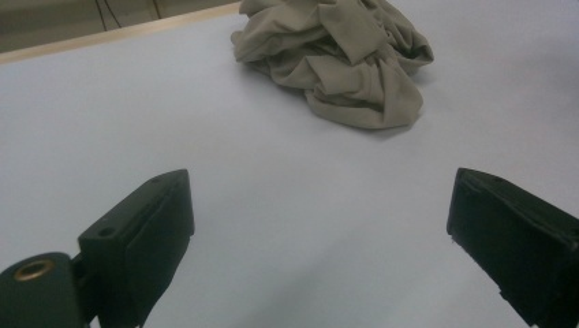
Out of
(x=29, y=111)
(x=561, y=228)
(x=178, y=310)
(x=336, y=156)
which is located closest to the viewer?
(x=561, y=228)

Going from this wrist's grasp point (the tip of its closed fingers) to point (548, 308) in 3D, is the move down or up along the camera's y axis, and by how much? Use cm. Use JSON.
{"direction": "down", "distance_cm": 2.4}

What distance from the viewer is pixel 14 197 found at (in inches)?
7.50

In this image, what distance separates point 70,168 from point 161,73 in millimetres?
135

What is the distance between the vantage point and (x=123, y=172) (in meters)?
0.20

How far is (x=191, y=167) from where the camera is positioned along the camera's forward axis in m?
0.21

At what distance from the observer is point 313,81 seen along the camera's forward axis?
239 millimetres

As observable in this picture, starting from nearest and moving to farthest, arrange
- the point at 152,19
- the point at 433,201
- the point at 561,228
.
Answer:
the point at 561,228, the point at 433,201, the point at 152,19

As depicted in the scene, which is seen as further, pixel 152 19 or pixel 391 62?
pixel 152 19

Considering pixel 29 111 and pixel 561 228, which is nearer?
pixel 561 228

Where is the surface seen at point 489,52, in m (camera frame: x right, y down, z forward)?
(0.223, -0.123, 0.324)

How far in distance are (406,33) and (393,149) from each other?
0.12 metres

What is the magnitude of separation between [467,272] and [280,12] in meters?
0.23

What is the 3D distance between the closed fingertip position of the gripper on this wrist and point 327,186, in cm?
8.2

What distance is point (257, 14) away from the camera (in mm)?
262

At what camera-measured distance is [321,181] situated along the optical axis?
0.20 metres

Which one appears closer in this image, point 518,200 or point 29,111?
point 518,200

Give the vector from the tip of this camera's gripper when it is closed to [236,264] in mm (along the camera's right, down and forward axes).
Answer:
(-38, 47, 45)

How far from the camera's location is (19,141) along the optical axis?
0.752ft

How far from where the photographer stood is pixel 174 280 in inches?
5.93

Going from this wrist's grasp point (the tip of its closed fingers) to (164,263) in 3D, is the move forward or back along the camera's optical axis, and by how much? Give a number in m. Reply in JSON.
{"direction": "back", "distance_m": 0.037}

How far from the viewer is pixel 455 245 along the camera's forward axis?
0.534ft

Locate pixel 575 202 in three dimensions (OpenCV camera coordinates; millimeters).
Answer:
(176, 24, 180)

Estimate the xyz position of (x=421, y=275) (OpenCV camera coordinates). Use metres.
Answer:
(0.069, 0.058, 0.152)

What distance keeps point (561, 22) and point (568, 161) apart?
293 millimetres

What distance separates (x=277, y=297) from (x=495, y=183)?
0.11m

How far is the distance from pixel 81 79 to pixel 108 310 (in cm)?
30.9
